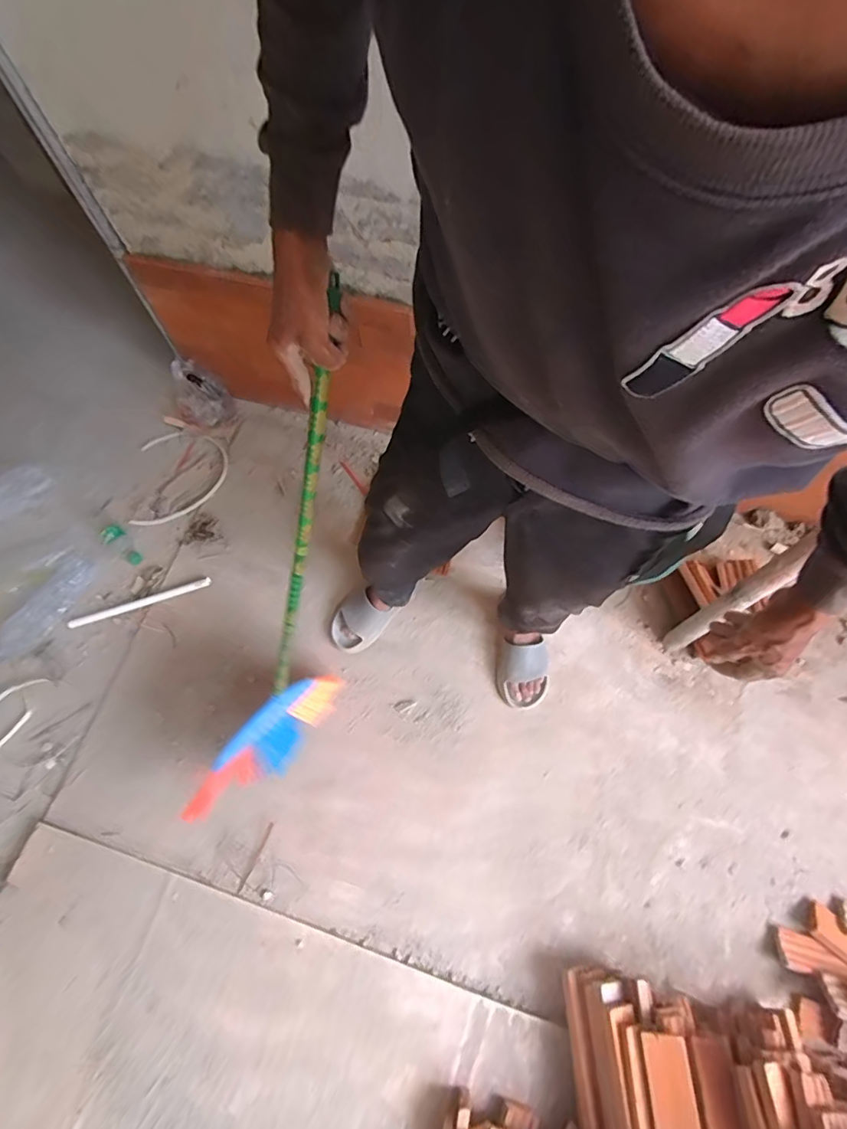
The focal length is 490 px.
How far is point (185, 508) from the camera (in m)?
1.400
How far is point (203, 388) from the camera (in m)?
1.361
